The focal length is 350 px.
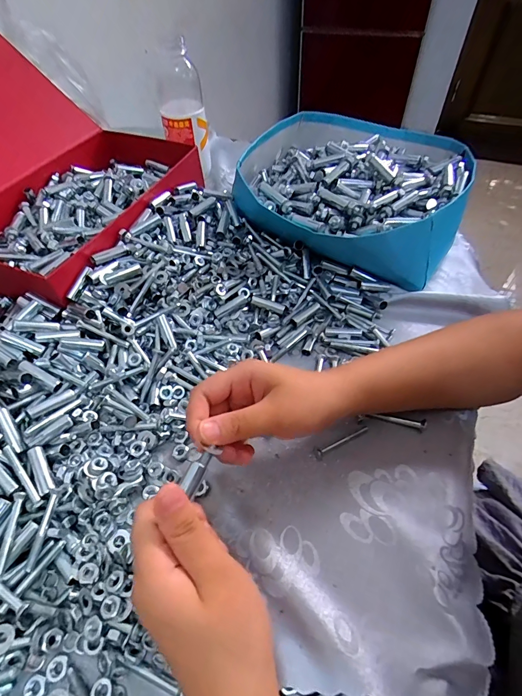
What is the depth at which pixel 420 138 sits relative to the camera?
0.507 meters

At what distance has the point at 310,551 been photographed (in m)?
0.267

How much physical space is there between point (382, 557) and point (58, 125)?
0.667 meters

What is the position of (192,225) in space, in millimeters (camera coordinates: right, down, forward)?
(-86, -155, 447)

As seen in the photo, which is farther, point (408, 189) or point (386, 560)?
point (408, 189)

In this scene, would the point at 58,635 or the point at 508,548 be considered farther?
the point at 508,548

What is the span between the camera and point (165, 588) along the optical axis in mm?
176

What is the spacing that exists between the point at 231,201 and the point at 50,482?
369mm

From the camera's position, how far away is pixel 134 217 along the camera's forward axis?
0.421 meters

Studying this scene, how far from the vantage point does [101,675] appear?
8.84 inches

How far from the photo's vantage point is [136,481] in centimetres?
29.2

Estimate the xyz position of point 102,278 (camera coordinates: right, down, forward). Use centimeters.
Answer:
(-16.9, -7.4, 37.6)

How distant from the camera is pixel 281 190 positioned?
0.412 metres

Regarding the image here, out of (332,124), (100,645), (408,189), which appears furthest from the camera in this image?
(332,124)

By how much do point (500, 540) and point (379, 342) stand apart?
0.257m

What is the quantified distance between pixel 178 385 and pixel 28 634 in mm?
203

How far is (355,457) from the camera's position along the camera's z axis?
0.308 m

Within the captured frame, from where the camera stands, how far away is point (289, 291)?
0.407 meters

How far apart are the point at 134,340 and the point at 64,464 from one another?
5.13 inches

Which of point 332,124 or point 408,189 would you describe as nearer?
point 408,189

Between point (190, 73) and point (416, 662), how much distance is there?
0.674 metres

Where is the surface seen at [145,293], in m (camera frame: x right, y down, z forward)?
(-0.127, -0.060, 0.386)

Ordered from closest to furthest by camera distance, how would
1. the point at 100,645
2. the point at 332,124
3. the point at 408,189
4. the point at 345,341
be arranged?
the point at 100,645 → the point at 345,341 → the point at 408,189 → the point at 332,124
